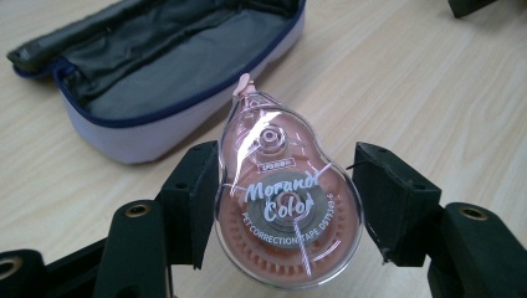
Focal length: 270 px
To move the case at (x=147, y=62) farther from the frame's centre, would a right or left pan of the camera help?
(A) left
(B) right
(B)
Hit the case at (x=147, y=62) from its left side, as seen in the image: would it move toward the picture's middle?
(A) no
(B) yes
(B)
